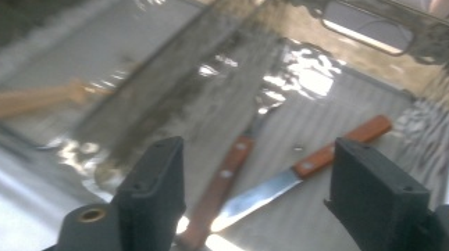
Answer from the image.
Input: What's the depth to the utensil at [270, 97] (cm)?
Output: About 28.1 cm.
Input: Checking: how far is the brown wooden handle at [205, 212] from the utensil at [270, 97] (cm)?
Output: roughly 12.7 cm
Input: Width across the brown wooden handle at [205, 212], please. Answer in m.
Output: Around 0.016 m, I'd say.
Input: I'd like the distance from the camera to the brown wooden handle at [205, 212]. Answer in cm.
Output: 20.8 cm, roughly.
